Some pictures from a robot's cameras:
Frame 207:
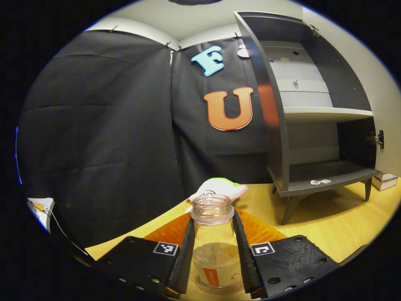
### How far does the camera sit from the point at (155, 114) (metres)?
0.764 meters.

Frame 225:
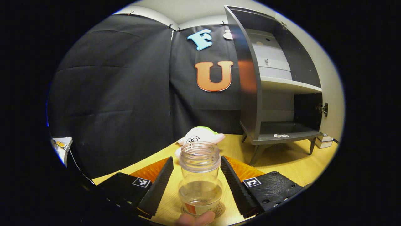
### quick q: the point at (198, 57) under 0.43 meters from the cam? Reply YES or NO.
NO.

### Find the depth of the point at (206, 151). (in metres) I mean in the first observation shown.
0.765 meters.

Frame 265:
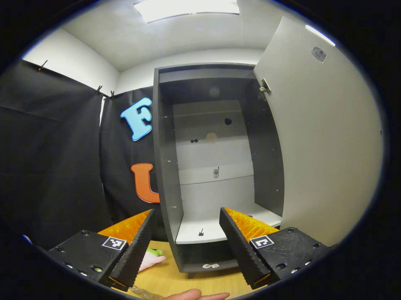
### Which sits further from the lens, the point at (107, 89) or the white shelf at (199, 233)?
The point at (107, 89).

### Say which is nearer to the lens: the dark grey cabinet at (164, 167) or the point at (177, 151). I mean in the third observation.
The dark grey cabinet at (164, 167).

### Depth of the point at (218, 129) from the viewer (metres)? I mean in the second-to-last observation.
0.693 meters.

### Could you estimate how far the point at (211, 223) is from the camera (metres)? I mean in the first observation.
0.100 meters.

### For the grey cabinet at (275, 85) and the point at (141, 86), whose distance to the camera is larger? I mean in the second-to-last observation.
The point at (141, 86).

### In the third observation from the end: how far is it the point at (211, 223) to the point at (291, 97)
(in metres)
0.572 meters.

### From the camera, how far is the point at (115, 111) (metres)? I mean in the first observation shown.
0.594 meters.

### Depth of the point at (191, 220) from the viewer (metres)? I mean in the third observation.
0.444 meters.

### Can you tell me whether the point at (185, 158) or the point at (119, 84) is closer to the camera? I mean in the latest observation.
The point at (185, 158).

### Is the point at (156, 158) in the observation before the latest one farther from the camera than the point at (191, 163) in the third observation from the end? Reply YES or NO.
NO.

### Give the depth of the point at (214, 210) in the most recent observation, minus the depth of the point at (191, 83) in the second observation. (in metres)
-0.212 meters.

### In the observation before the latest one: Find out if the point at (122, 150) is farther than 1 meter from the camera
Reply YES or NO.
NO.

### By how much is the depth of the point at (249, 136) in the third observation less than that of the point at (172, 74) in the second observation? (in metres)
0.204 meters.

